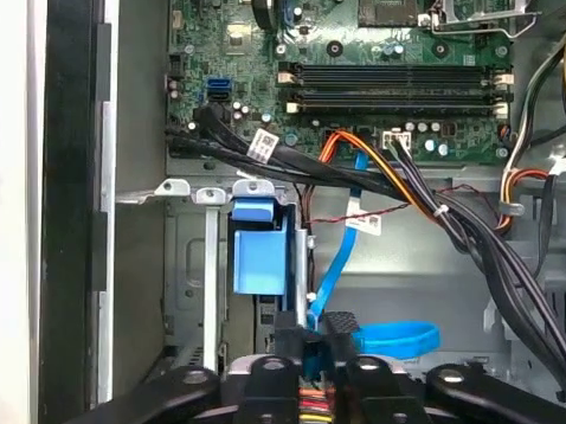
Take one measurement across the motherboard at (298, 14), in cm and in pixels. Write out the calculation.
True span ≈ 22.1 cm
Edges: (171, 14), (476, 14)
Span in the image = 476 - 171 = 305 px
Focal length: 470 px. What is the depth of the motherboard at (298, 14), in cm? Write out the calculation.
Depth = focal length × true span / span in the image = 470 × 22.1 / 305 = 34.1 cm
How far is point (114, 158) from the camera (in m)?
0.19
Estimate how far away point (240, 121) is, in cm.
34.0
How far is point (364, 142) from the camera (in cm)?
29.6
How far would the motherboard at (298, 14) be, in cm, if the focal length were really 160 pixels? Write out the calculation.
Depth = focal length × true span / span in the image = 160 × 22.1 / 305 = 11.6 cm
